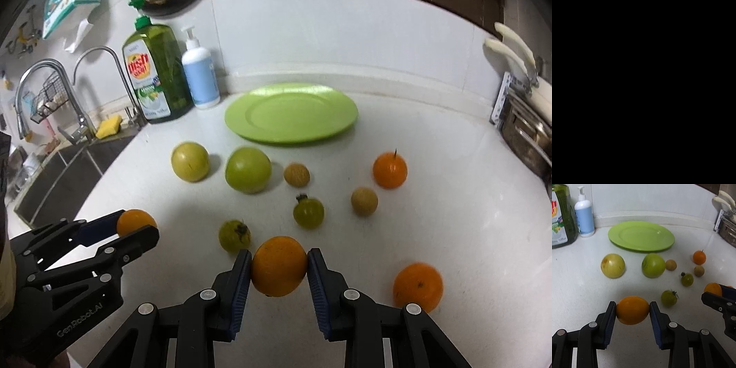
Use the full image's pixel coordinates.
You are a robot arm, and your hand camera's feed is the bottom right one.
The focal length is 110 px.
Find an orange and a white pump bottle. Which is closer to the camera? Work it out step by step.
Orange: at (632, 310), depth ~ 10.5 cm
White pump bottle: at (584, 217), depth ~ 29.5 cm
Comparison: 10.5 < 29.5
Closer: orange
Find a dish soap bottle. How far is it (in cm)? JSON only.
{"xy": [556, 217], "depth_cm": 23.5}
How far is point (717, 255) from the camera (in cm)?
32.9
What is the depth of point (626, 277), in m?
0.233
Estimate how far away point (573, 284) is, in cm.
21.3
